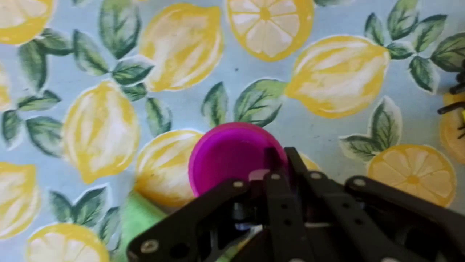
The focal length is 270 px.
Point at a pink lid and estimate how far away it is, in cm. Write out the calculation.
Pixel: (225, 156)
Edge pixels: (188, 166), (278, 141)
Span in pixels = √((278 − 188)² + (166 − 141)²) = 93 px
Actual span ≈ 5.8 cm
Distance from the camera = focal length × actual span / span in pixels = 270 × 5.8 / 93 = 16.8 cm
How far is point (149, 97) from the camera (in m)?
0.23
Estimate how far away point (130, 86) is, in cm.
23.3
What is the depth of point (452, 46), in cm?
23.0
